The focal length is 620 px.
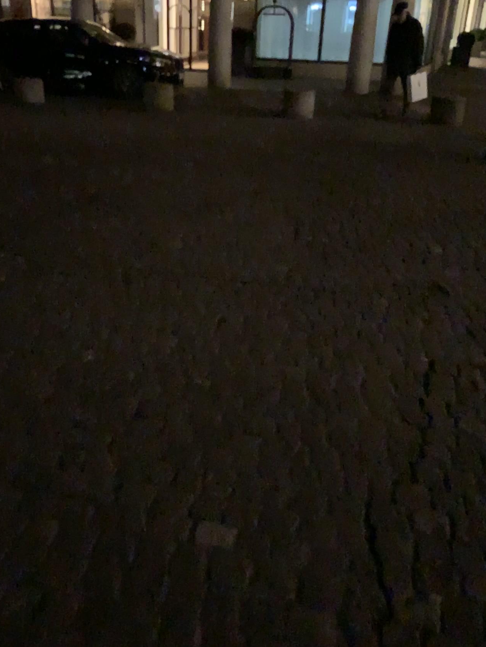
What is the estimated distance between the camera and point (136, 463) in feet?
6.16

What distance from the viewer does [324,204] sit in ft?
15.7

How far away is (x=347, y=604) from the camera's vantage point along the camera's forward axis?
1448 mm

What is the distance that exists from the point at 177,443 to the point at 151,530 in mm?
381

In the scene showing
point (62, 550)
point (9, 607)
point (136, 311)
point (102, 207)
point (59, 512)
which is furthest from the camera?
point (102, 207)

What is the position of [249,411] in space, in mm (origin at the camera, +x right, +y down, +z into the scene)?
(22, 309, 2161)

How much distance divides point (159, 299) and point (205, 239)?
99 centimetres

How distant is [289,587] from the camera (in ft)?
4.88

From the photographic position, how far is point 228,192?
4.96 meters

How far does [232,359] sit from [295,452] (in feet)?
2.05

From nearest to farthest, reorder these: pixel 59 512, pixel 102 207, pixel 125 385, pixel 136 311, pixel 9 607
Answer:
pixel 9 607
pixel 59 512
pixel 125 385
pixel 136 311
pixel 102 207

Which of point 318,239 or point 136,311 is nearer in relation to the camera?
point 136,311

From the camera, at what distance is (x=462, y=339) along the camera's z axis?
2797 mm

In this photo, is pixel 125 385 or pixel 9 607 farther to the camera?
pixel 125 385

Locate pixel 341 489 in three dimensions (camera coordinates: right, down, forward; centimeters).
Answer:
(29, 49, 182)

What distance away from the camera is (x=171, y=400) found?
7.24ft

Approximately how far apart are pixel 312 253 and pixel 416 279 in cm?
64

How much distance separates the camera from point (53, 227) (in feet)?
13.1

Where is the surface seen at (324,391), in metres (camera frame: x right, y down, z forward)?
(0.30, 0.25, 2.31)

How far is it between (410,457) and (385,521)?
33 centimetres

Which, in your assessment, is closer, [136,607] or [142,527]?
[136,607]

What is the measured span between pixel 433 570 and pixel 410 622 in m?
0.19

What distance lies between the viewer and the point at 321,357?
101 inches
